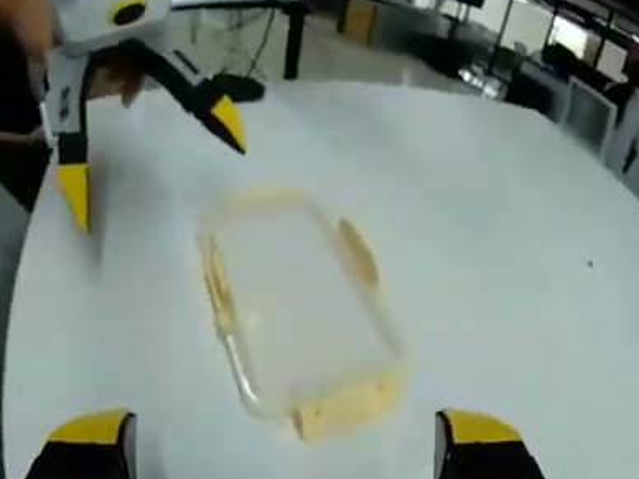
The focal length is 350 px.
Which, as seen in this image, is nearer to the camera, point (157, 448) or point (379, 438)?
point (157, 448)

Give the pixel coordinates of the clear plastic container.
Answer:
(297, 293)

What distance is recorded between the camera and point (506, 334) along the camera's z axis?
9.72 inches

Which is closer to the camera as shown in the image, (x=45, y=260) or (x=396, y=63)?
(x=45, y=260)

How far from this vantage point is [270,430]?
16.9cm

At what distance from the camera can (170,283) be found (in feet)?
0.741

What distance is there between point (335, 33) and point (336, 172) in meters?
5.176

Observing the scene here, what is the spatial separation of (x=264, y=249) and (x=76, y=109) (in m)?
0.175

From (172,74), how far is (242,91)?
24.9cm

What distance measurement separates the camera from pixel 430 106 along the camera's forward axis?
0.612 meters

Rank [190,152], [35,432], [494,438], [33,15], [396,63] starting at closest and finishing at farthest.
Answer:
[494,438], [35,432], [33,15], [190,152], [396,63]

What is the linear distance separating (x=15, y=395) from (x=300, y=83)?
1.925 ft

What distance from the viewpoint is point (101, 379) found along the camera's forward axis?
0.164 metres

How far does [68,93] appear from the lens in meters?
0.178

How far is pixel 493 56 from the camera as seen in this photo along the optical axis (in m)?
3.955

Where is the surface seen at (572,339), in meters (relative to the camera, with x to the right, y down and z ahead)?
(0.240, 0.090, 0.254)

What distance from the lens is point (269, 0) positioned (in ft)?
1.625

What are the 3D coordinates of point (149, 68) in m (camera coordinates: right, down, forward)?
(-0.128, -0.135, 0.223)
